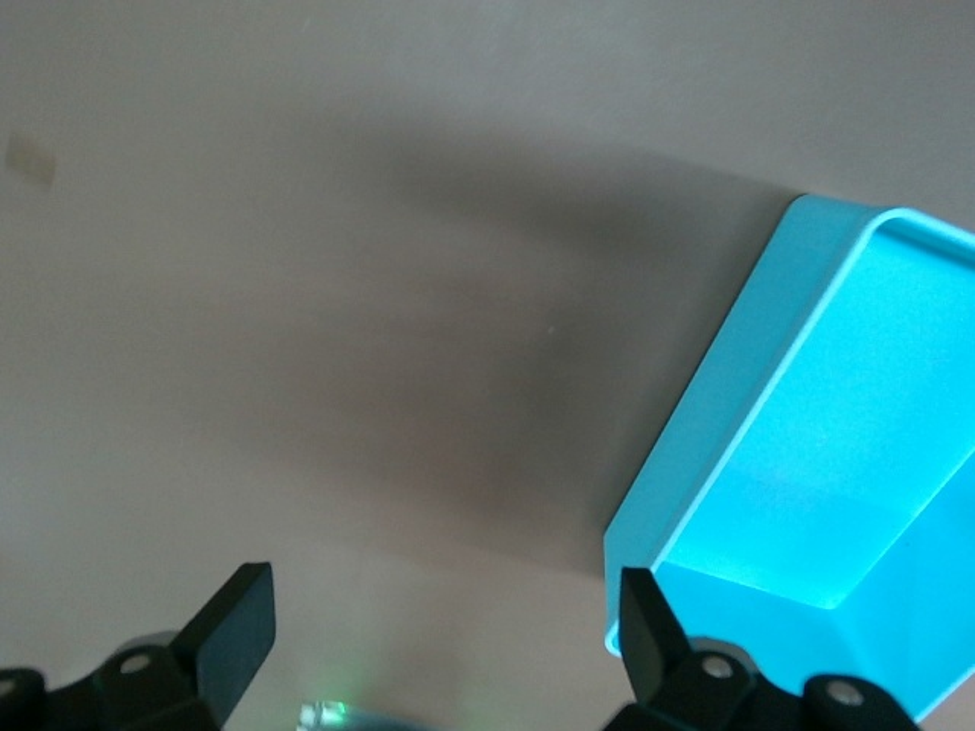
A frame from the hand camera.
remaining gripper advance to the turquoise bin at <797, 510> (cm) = 28.7
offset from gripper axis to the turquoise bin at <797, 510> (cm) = 25.5 to the right / 8.7 down
